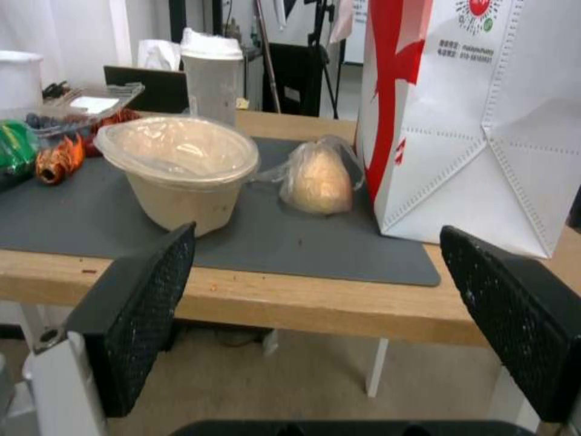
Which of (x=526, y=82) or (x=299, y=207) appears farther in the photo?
(x=299, y=207)

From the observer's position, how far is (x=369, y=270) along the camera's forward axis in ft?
0.943

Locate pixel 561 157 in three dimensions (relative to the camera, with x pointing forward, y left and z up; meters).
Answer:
(0.291, -0.270, 0.046)

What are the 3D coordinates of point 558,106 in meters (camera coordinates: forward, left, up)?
(0.280, -0.257, 0.081)

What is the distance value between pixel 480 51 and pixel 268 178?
0.285m

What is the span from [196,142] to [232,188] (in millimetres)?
142

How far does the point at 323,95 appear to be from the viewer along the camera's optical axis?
2559mm

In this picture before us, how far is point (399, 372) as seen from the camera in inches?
47.44

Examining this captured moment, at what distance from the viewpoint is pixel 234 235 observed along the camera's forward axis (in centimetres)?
33.0

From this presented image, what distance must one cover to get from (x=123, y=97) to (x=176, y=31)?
17.22 inches

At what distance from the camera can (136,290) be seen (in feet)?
0.275

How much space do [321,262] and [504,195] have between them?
204 millimetres

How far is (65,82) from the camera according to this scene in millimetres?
834

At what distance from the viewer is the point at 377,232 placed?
0.349m

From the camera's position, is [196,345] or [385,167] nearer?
[385,167]

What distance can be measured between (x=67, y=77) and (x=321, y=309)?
3.101 ft

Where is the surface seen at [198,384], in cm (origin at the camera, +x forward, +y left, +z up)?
(109.8, 35.0, -46.9)

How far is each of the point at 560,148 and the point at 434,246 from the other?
137mm

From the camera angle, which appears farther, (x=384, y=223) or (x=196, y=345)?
(x=196, y=345)

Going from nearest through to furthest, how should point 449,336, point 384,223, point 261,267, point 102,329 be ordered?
point 102,329
point 449,336
point 261,267
point 384,223

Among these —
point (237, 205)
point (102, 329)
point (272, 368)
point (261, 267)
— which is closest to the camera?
point (102, 329)

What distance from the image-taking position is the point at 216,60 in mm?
409

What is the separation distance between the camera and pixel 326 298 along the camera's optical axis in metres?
0.254
